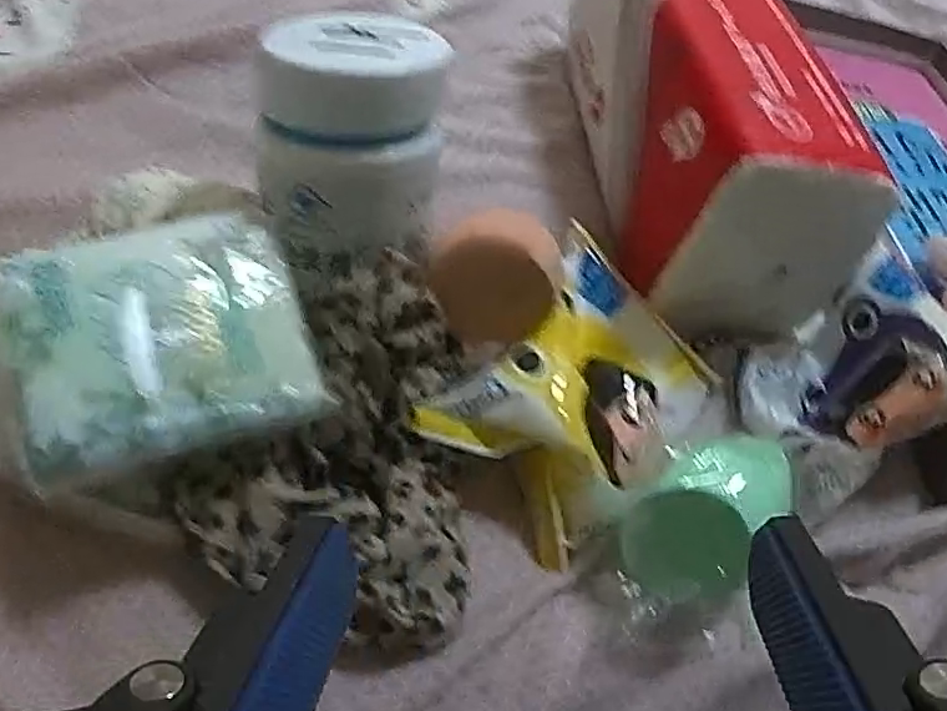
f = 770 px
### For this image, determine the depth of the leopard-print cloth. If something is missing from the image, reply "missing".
Around 183 mm.

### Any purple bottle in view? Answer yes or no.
No.

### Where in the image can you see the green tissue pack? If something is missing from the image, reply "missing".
[146, 352]

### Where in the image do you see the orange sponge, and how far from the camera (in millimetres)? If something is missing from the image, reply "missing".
[495, 270], 200 mm

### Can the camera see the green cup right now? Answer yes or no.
Yes.

